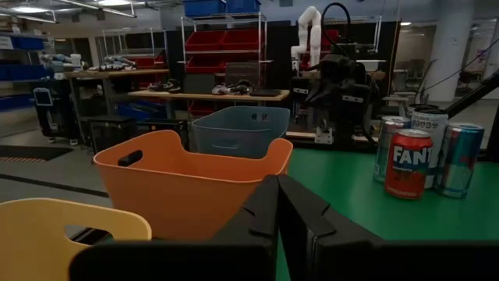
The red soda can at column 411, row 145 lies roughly 42.7 centimetres from the fingertips.
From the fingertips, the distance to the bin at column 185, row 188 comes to 23.1 centimetres.
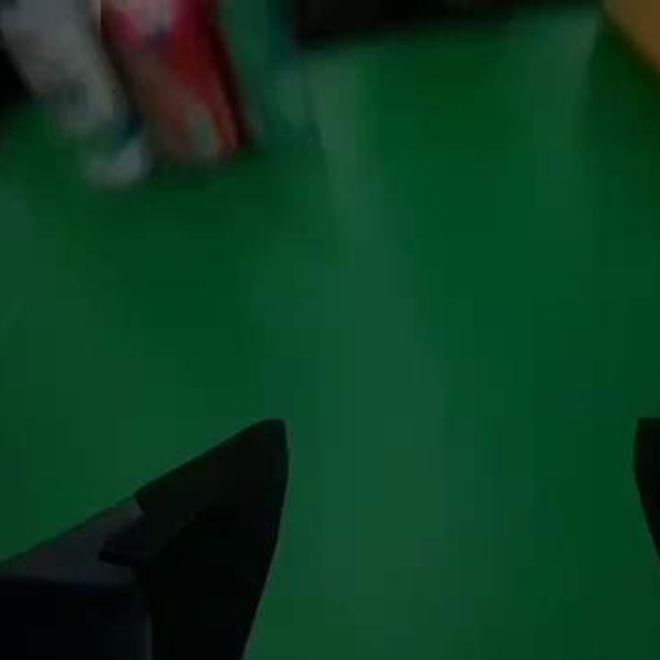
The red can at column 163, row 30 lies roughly 36.1 centimetres from the fingertips.
